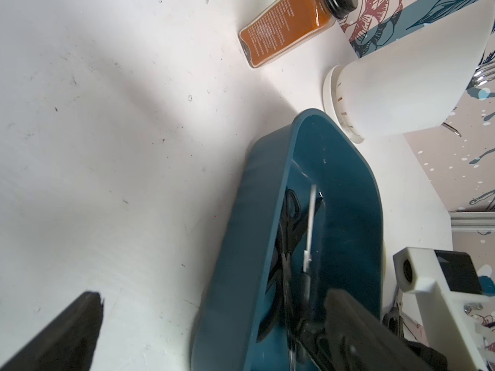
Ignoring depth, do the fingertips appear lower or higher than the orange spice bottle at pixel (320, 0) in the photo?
Lower
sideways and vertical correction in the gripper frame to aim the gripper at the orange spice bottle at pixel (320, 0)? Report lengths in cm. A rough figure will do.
Right: 9 cm / up: 10 cm
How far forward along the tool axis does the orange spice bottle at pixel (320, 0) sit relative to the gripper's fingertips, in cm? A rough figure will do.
19 cm
